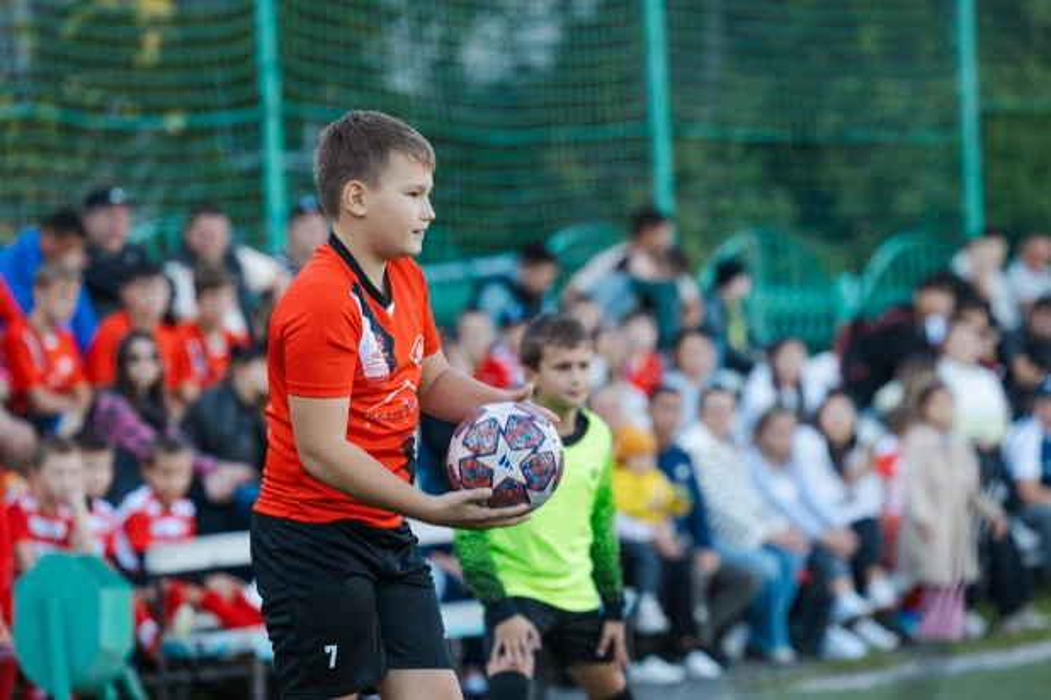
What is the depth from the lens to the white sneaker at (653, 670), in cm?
1637.1
